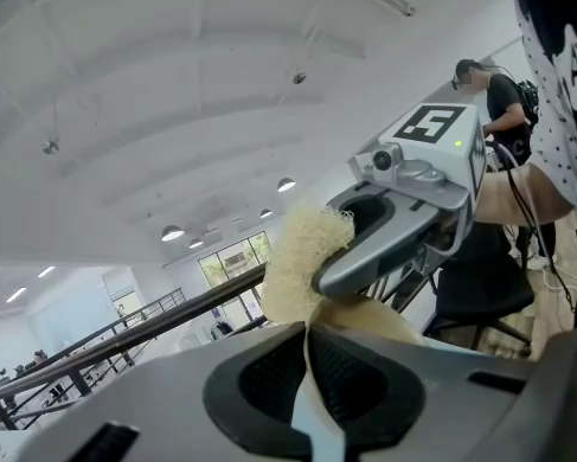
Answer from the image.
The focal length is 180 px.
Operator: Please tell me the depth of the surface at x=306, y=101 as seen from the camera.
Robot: 370 cm
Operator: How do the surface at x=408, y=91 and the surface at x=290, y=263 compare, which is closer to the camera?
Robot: the surface at x=290, y=263
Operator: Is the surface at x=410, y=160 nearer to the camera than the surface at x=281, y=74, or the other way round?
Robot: the surface at x=410, y=160
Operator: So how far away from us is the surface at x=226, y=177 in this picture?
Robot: 527 cm
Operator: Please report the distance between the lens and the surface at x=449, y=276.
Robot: 84 cm
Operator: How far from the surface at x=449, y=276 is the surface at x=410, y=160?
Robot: 119 cm
